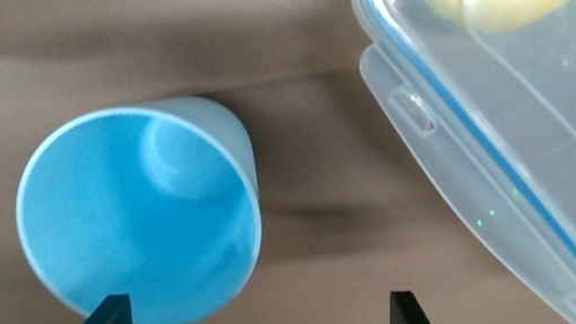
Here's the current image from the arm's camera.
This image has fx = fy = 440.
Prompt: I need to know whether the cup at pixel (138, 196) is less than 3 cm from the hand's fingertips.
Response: no

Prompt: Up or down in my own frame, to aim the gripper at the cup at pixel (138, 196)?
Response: up

